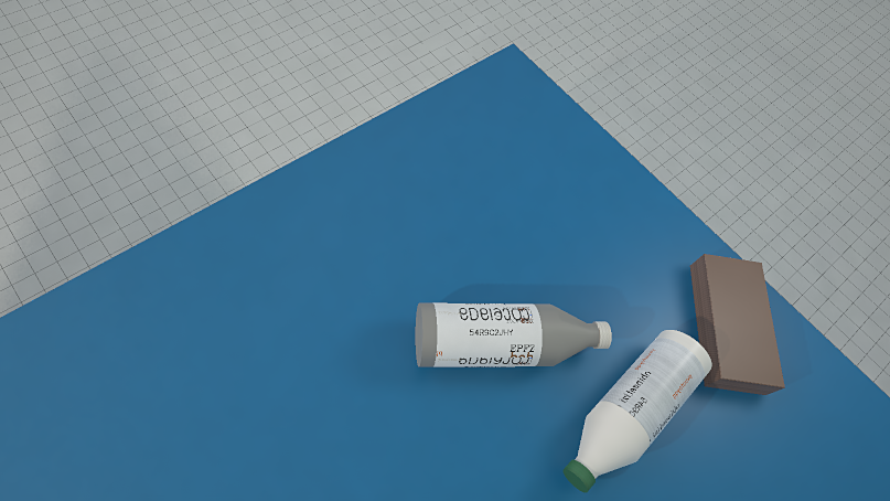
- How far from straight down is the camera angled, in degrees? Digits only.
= 28
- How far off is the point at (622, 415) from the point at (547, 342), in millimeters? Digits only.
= 102
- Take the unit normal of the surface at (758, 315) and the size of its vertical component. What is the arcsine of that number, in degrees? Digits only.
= 90
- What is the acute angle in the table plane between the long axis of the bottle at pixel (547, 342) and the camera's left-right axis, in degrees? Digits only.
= 3
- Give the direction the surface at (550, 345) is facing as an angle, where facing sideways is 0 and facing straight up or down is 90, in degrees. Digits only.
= 51
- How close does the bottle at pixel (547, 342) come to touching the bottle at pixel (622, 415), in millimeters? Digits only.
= 30
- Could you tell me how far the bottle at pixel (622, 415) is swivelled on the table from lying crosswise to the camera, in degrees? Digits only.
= 44
